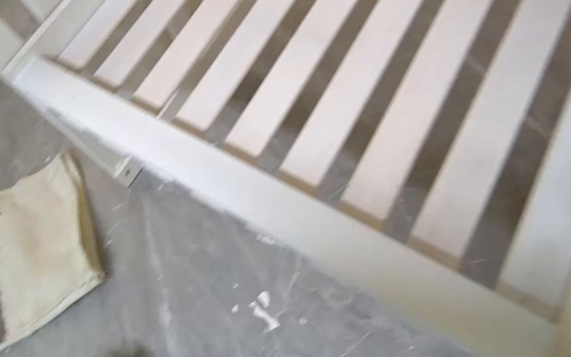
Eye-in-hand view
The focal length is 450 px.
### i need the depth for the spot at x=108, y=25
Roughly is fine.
The depth is 0.25 m.

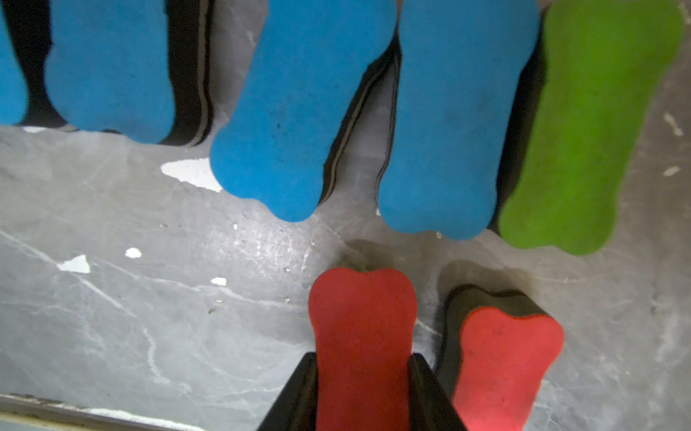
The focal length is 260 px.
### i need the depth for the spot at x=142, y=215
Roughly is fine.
The depth is 0.11 m.

